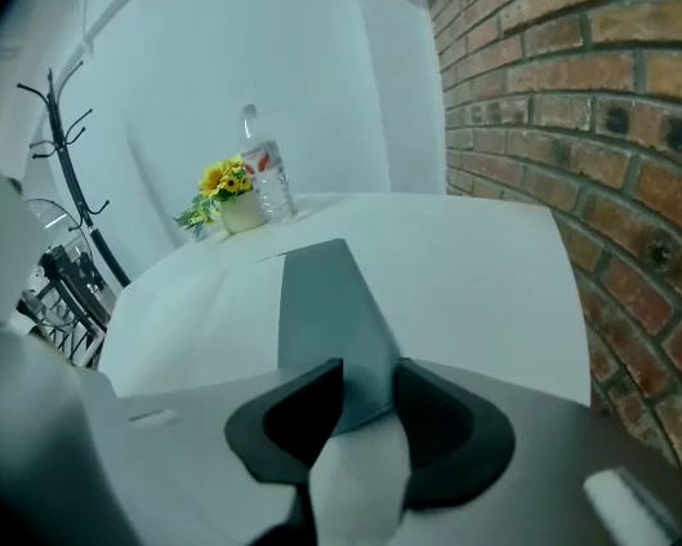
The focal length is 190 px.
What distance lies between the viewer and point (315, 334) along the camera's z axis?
0.453ft

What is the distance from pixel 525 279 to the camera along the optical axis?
0.408ft

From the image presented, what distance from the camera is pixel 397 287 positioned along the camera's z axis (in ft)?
0.535

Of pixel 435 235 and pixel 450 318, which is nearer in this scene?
pixel 450 318

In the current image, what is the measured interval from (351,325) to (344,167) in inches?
28.61

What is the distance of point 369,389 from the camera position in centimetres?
10.7

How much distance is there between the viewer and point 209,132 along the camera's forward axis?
638mm

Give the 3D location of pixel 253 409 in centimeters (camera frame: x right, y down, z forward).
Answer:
(-3.0, 4.6, 5.7)

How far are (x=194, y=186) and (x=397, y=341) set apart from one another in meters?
1.090

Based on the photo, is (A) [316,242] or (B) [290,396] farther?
(A) [316,242]

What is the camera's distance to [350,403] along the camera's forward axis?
105mm

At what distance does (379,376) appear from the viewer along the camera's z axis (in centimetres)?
11.0

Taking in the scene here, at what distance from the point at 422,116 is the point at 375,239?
533 millimetres

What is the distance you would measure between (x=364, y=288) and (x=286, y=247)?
0.164 m

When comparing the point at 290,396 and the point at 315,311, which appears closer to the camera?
the point at 290,396

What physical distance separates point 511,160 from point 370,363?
42.5cm

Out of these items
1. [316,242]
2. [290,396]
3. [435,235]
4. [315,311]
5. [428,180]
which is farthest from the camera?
[428,180]

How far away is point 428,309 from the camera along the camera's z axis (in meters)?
0.136

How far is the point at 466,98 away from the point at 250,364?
63.5 cm

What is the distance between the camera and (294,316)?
0.157 metres

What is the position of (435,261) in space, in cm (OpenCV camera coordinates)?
(9.2, -1.1, 17.7)

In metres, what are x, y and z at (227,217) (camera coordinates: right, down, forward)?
(-0.256, -0.120, 0.403)

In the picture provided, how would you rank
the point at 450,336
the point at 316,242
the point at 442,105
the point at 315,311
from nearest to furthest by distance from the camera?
the point at 450,336, the point at 315,311, the point at 316,242, the point at 442,105
